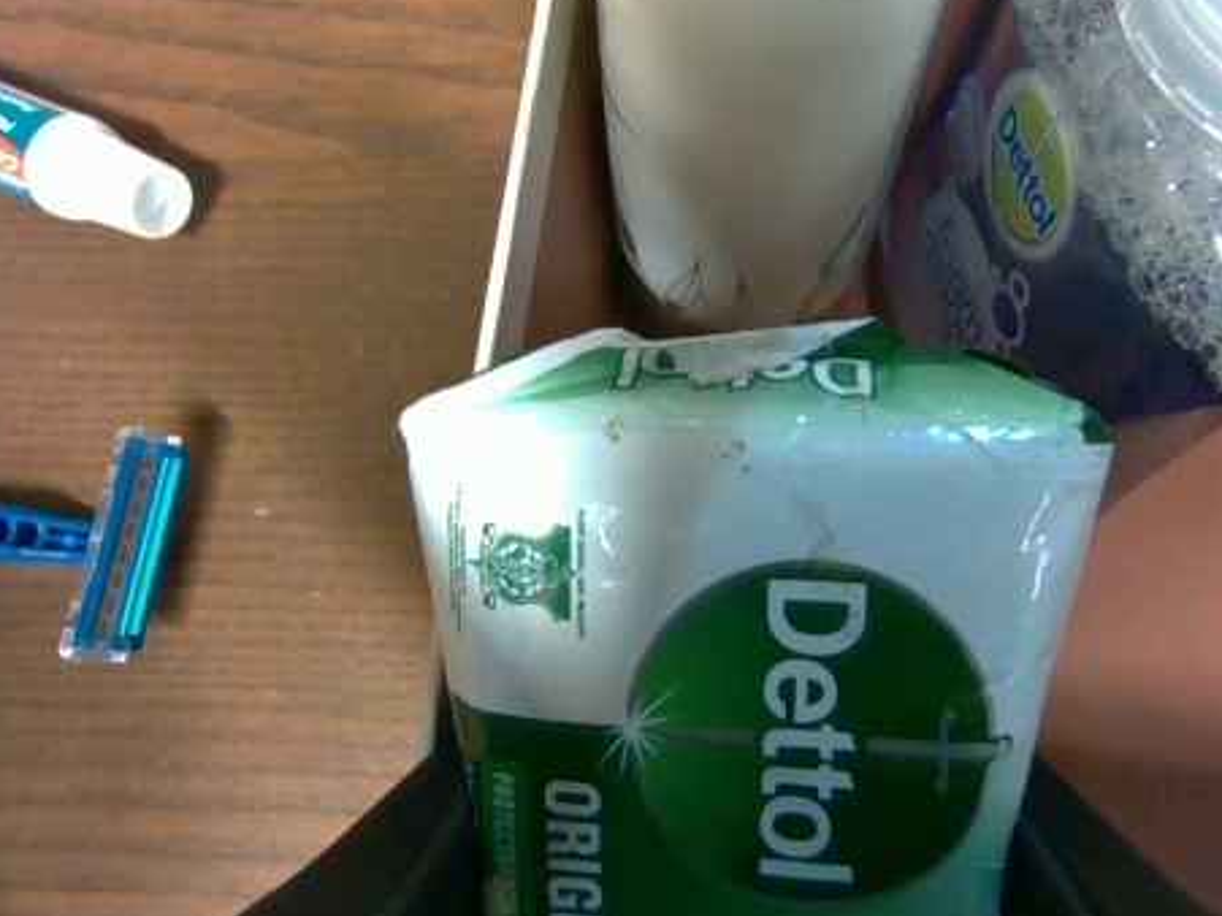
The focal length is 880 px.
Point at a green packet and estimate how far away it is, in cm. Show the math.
Position in the image: (757, 521)
Opposite edges: (440, 639), (1058, 639)
Apparent size = 1058 − 440 = 618 px
Physical size ≈ 4.8 cm
Depth = focal length × physical size ÷ apparent size = 880 × 4.8 ÷ 618 = 6.8 cm
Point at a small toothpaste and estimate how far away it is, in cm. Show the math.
Position in the image: (33, 147)
Opposite edges: (11, 191), (48, 101)
Apparent size = √((48 − 11)² + (191 − 101)²) = 97 px
Physical size ≈ 2.0 cm
Depth = focal length × physical size ÷ apparent size = 880 × 2.0 ÷ 97 = 18.1 cm
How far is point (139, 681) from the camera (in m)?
0.173
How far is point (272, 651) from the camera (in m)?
0.176
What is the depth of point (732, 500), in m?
0.064
